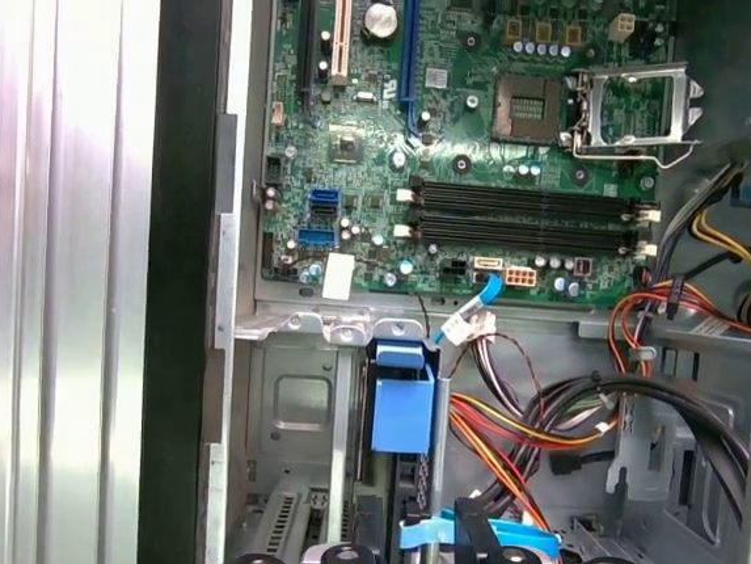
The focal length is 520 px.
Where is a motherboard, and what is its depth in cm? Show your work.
Position in the image: (425, 118)
Edges: (267, 130), (634, 153)
Size in pixels = sqrt((634 - 267)^2 + (153 - 130)^2) = 368 px
Real size: about 22.6 cm
Depth = focal length * real size / size in pixels = 520 * 22.6 / 368 = 31.9 cm
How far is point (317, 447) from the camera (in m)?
0.34
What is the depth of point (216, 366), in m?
0.17
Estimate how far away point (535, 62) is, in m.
0.32
